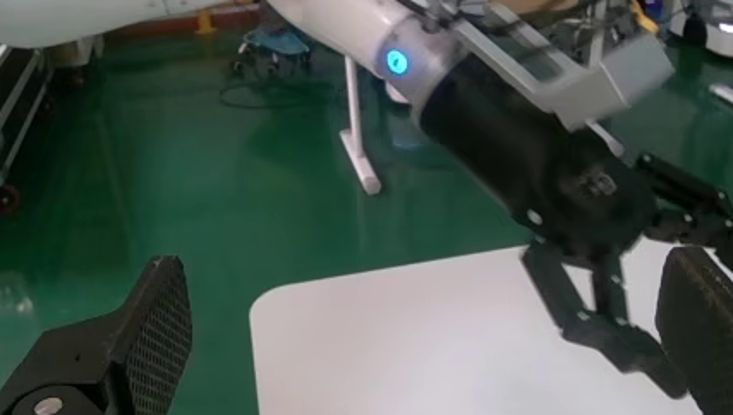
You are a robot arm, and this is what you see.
Q: Which is the far one, the point at (201, 220) or the point at (596, 414)?
A: The point at (201, 220).
Q: What's the depth of the point at (296, 115) in this frame?
A: 9.2 feet.
Q: I want to know how far the point at (133, 360) is from the point at (392, 162).
A: 7.8 feet.
Q: Depth-wise, the point at (392, 162) or the point at (133, 360): which comes first?
A: The point at (133, 360).
Q: distance from camera to the point at (407, 168)?
A: 8.0 feet.
Q: Report the depth value at the point at (278, 235).
A: 7.0 feet.
Q: Find the real distance, not the image one, between the point at (596, 414) and the point at (296, 115).
A: 7.4 feet.
